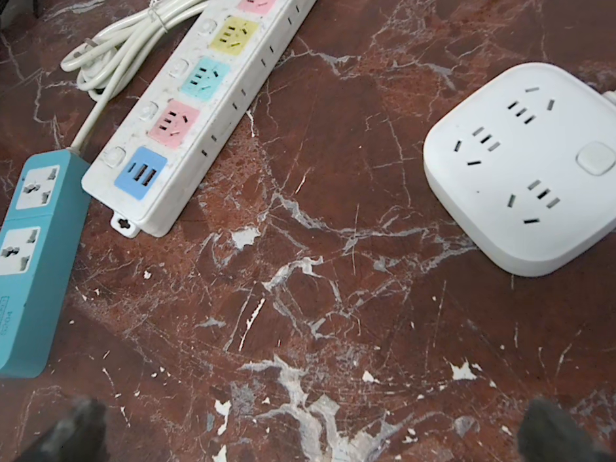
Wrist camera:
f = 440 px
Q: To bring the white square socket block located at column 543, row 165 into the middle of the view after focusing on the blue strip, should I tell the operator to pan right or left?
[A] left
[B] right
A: [B]
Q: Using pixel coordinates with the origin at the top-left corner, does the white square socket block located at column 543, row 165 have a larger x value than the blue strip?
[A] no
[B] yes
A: [B]
